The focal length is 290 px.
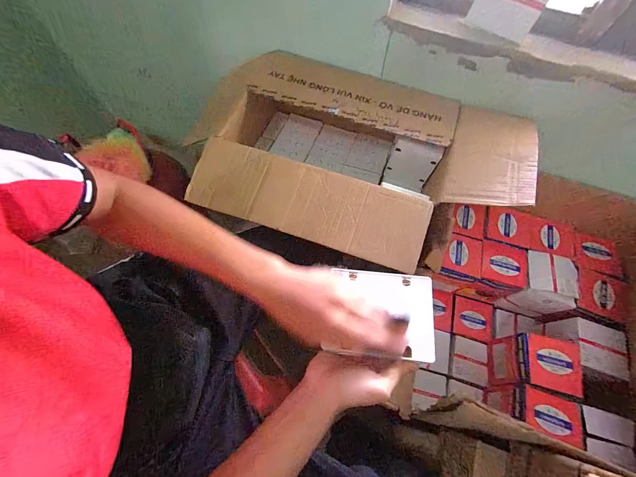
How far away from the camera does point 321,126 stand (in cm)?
84.7

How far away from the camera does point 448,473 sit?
622mm

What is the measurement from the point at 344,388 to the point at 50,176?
357 millimetres

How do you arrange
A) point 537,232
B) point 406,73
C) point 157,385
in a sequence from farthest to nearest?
point 537,232
point 406,73
point 157,385

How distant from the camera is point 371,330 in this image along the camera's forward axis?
0.319 metres

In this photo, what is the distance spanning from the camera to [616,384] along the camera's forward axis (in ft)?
2.226

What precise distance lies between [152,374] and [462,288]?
0.826 meters

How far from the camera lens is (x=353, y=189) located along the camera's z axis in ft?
1.789

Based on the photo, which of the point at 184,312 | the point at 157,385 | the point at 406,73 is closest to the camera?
the point at 157,385

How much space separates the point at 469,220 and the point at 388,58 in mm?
506

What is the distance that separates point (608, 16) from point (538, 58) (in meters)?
0.146

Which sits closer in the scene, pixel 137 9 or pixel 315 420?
pixel 315 420

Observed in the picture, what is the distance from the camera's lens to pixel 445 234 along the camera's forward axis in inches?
26.98

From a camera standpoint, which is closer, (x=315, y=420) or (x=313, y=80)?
(x=315, y=420)

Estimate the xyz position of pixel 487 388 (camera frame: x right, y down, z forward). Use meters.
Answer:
(0.472, 0.418, 0.798)

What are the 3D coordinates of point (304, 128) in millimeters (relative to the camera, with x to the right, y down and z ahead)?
(-40, -318, 825)

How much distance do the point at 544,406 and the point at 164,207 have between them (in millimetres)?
889

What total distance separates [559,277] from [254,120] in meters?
0.918

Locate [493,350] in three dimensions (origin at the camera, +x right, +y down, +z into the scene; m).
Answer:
(0.515, 0.327, 0.839)

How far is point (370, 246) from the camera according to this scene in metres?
0.523

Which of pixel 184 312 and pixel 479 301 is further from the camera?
pixel 479 301

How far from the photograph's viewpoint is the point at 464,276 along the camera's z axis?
2.614ft

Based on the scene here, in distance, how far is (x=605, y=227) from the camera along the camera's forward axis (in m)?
0.811
